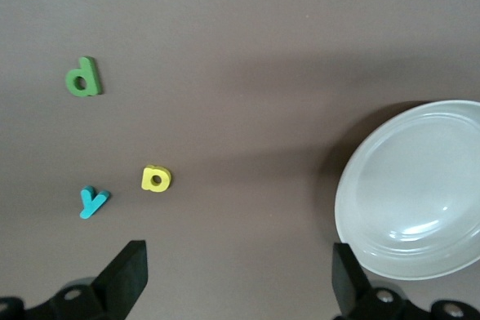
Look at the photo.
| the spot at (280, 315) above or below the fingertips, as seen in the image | below |
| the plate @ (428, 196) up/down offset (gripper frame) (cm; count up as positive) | -2.4 |
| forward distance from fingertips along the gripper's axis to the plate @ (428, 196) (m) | 0.160 |
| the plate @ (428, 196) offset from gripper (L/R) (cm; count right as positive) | +18.5 |
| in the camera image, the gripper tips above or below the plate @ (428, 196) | below |
